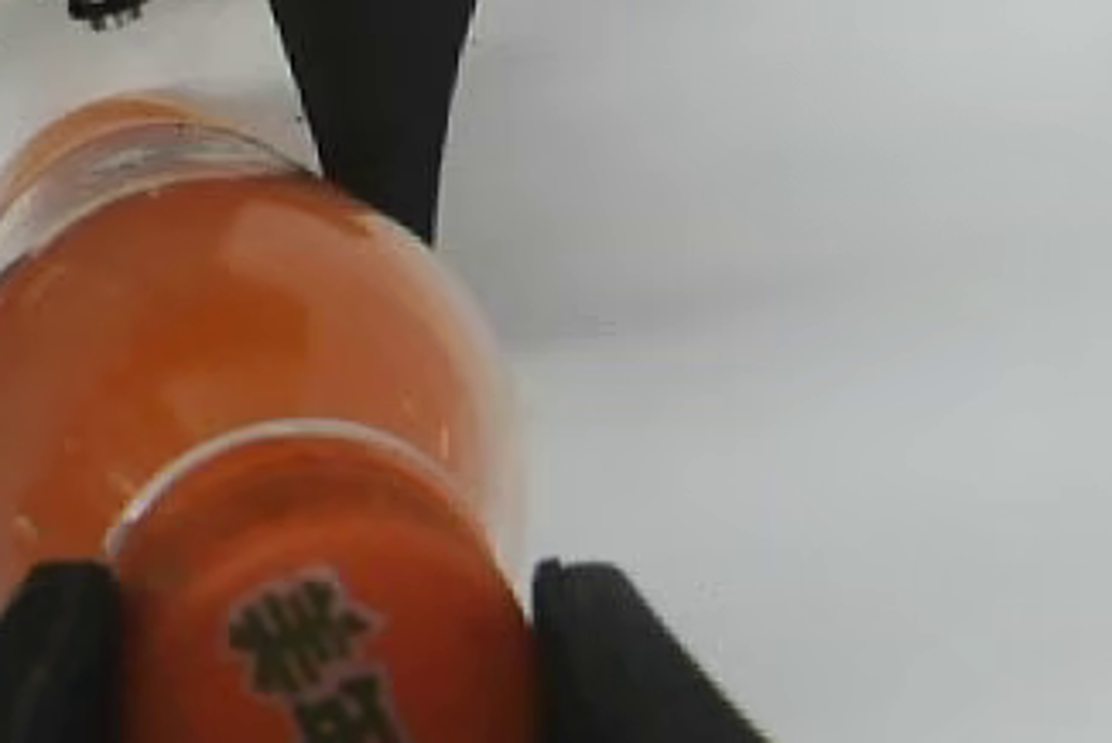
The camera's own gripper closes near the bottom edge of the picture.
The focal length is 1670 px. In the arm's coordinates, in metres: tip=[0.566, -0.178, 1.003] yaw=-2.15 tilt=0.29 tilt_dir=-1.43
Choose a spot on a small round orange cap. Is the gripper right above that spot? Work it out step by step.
Small round orange cap: at (333, 731)
Going straight down, the gripper lands at: (330, 708)
Offset right in the picture ≈ -0.003 m
Offset up in the picture ≈ 0.004 m
Picture right, in the arm's axes = (cos(yaw), sin(yaw)) = (cos(-2.15), sin(-2.15)) = (-0.547, -0.837)
Picture up, in the arm's axes = (-sin(yaw), cos(yaw)) = (0.837, -0.547)
Move = offset right × picture right + offset up × picture up = -0.003 × (-0.547, -0.837) + 0.004 × (0.837, -0.547) = (0.005, 0.000) m
Goal = tip + move = (0.566, -0.178) + (0.005, 0.000) = (0.571, -0.178) m
Length of the move = √(0.005² + 0.000²) = 0.005 m
Lined up (within 0.02 m)? 0.005 < 0.02, so yes
